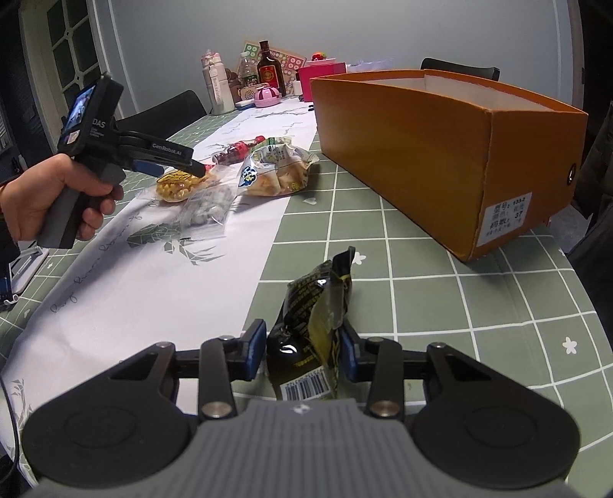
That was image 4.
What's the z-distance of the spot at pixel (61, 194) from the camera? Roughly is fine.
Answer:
Looks like 8 in.
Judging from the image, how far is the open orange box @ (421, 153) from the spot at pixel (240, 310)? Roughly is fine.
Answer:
Somewhere around 7 in.
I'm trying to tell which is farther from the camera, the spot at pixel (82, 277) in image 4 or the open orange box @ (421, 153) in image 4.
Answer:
Probably the spot at pixel (82, 277) in image 4.
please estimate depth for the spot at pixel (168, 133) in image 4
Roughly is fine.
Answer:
34 in, roughly.
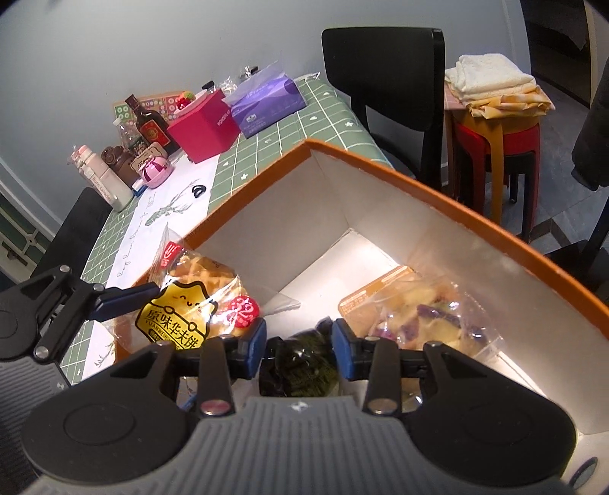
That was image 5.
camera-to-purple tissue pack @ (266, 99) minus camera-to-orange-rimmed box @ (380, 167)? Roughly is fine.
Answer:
Depth difference is 15 in.
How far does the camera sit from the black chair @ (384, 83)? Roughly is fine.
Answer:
It's 17 in away.
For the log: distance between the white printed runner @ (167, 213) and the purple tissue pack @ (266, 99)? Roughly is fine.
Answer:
My estimate is 12 in.
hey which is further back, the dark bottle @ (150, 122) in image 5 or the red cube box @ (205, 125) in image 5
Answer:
Probably the dark bottle.
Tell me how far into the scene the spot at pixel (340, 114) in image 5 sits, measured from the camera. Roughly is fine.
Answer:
The spot at pixel (340, 114) in image 5 sits about 18 in away.
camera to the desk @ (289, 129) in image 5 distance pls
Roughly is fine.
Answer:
Estimated at 20 in.
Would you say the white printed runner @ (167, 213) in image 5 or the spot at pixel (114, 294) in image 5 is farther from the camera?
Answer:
The white printed runner @ (167, 213) in image 5 is more distant.
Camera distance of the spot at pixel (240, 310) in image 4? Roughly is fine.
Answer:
Estimated at 8 in.
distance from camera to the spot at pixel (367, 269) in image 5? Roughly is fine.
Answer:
It's 10 in away.
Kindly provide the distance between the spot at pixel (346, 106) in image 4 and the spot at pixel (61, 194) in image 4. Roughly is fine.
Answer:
About 13 in, straight-line.
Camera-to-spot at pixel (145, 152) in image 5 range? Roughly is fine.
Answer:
Maybe 31 in.
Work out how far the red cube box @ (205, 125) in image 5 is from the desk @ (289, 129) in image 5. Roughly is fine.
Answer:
Straight line: 7 in.
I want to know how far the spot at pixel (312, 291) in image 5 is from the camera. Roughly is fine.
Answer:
11 in.
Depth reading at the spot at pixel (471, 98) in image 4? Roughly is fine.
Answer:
Close to 12 in.
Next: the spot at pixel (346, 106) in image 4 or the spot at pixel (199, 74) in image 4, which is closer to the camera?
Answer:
The spot at pixel (346, 106) in image 4, by the look of it.
